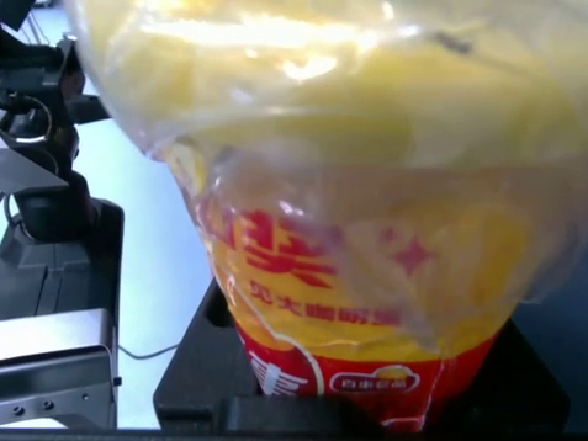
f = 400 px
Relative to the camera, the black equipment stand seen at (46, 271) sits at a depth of 0.449 meters.
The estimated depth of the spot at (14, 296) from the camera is 0.427 meters.
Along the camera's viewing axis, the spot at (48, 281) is 0.440 meters out.
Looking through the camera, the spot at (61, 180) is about 0.418 meters away.
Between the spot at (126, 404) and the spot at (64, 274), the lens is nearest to the spot at (64, 274).
